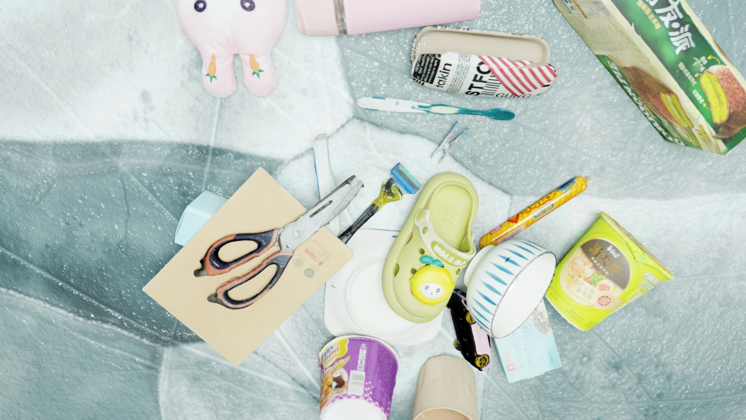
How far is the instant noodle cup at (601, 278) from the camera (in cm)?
66.4
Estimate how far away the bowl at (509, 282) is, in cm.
61.3
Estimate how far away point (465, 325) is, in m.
0.682
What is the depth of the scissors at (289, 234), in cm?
59.4
